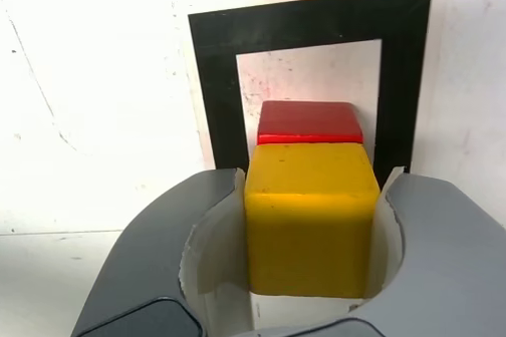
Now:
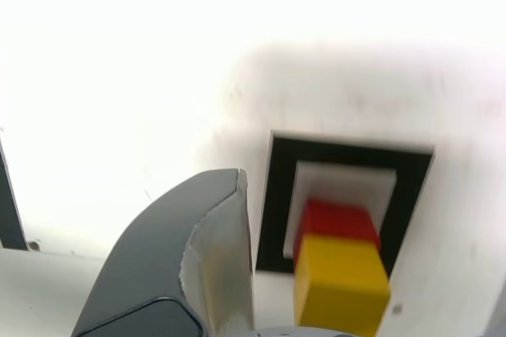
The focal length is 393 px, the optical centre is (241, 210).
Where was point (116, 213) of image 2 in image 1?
[40, 171]
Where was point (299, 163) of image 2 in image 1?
[238, 53]
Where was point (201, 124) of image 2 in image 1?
[93, 25]
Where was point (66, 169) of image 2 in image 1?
out of view
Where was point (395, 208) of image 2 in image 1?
[390, 93]
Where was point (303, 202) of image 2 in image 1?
[259, 110]
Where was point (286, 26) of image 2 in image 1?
out of view
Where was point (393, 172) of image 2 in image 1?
[374, 36]
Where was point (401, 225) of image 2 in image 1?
[405, 118]
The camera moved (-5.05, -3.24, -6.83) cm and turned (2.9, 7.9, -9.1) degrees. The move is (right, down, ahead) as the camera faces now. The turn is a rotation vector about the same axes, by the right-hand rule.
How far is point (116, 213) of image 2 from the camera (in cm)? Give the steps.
Same point in image 1: (40, 171)
Lens distortion: small
With the camera's turn undone = (40, 171) rotated by (-2.9, -7.9, 9.1) degrees = (-24, 150)
Shift in x = -24 - 116 = -140 px
Pixels from centre = -24 - 241 = -265 px
Depth = (focal length * move right - pixels from centre * move ahead) / shift = (393 * (-5.05) - (-265) * (-6.83)) / (-140) = (-1984.65 - 1809.95) / (-140) = -3794.6 / (-140) = 27.1 cm
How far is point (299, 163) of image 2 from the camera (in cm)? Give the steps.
Same point in image 1: (238, 53)
Lens distortion: small
With the camera's turn undone = (238, 53) rotated by (-2.9, -7.9, 9.1) degrees = (207, 72)
Shift in x = 207 - 299 = -92 px
Pixels from centre = 207 - 241 = -34 px
Depth = (focal length * move right - pixels from centre * move ahead) / shift = (393 * (-5.05) - (-34) * (-6.83)) / (-92) = (-1984.65 - 232.22) / (-92) = -2216.87 / (-92) = 24.1 cm
